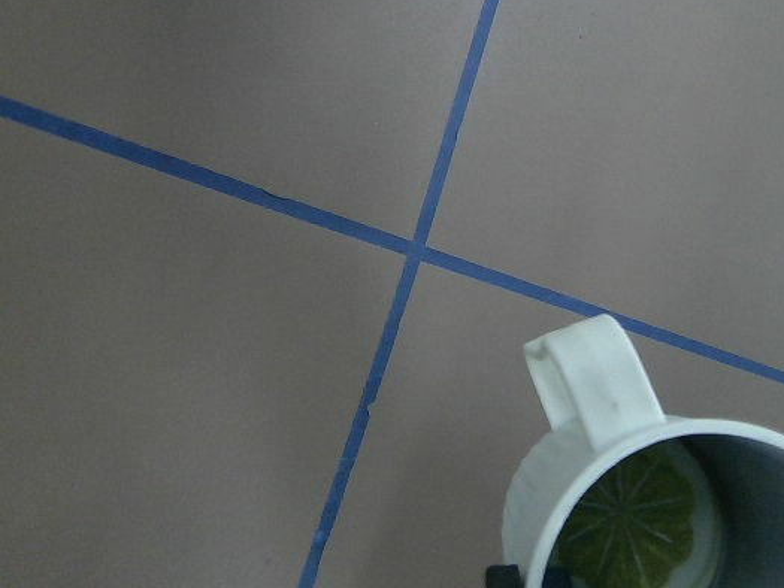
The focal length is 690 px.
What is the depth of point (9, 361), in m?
0.352
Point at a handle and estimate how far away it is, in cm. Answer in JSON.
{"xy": [589, 375], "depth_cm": 17.8}
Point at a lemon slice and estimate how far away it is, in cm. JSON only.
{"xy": [642, 529], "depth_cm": 21.5}
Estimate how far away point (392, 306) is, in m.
0.443
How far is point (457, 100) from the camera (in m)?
0.461
